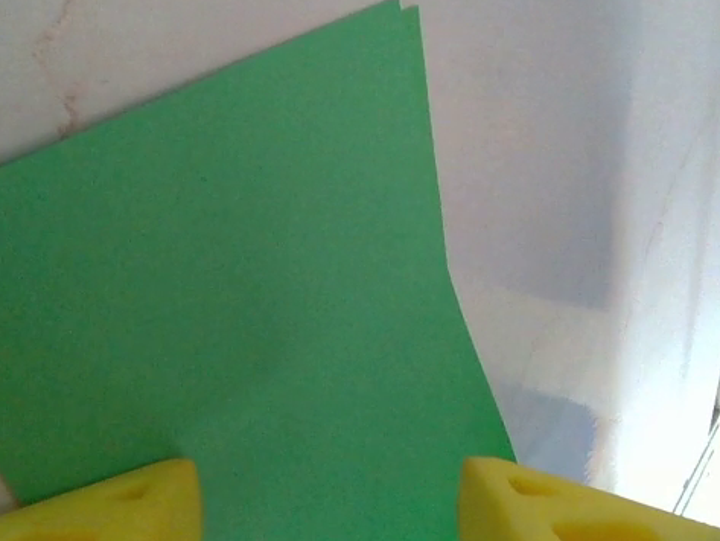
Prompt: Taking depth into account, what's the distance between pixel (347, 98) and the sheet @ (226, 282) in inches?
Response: ~1.6 inches

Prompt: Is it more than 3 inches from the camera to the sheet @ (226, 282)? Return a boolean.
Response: true

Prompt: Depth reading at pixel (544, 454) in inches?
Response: The camera is 9.1 inches from pixel (544, 454).

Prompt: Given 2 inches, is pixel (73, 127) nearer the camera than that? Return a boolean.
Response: false

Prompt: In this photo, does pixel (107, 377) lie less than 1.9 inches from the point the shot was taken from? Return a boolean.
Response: false

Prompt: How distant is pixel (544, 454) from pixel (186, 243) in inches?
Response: Roughly 7.4 inches.

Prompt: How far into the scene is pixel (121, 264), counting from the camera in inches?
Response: It's 3.1 inches away.

